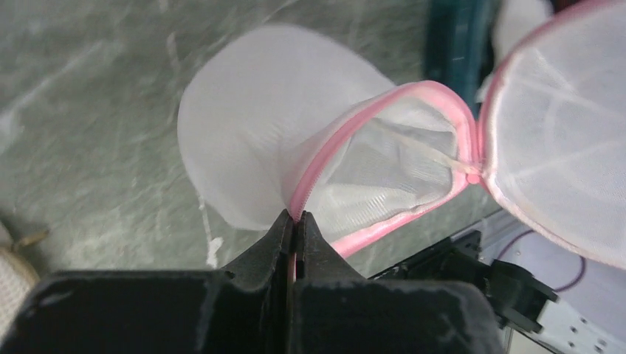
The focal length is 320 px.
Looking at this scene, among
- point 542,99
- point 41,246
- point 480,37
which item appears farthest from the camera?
point 480,37

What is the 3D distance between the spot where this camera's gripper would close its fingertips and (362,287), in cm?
11.6

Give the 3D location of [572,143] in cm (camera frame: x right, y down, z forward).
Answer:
(15.7, -2.1, 19.0)

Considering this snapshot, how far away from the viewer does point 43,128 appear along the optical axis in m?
0.22

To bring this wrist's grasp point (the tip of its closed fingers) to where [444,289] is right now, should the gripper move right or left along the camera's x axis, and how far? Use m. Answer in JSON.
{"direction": "right", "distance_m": 0.020}

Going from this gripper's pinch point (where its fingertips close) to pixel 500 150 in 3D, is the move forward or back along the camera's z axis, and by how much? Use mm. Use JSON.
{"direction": "forward", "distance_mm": 60}

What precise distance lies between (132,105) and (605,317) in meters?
0.85

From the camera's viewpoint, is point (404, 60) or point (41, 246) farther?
point (404, 60)

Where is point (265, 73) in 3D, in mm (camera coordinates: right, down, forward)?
(-43, -96, 289)

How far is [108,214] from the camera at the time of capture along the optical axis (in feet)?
0.82

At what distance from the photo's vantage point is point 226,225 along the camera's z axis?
31.0cm

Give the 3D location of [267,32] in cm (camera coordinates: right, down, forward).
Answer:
(-4.0, -13.3, 28.8)

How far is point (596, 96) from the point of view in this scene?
17.5 cm

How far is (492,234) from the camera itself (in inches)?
24.51

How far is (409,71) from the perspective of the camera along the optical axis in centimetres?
39.9

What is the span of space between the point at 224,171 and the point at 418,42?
0.29m

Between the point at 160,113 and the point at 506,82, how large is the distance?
24.9 centimetres

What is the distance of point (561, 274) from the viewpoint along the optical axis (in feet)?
2.17

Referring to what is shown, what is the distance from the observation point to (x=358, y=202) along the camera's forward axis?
21.4cm

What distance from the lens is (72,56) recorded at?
21.7cm

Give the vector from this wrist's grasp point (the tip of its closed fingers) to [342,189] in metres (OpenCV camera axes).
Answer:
(0.026, -0.010, 0.060)

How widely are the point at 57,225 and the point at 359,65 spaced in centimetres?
31.1

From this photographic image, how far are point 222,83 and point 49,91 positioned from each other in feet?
0.40

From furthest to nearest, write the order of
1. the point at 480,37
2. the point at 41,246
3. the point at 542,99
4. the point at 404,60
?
the point at 404,60
the point at 480,37
the point at 41,246
the point at 542,99

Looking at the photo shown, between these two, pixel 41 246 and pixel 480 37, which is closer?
pixel 41 246

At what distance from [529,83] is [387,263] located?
330 mm
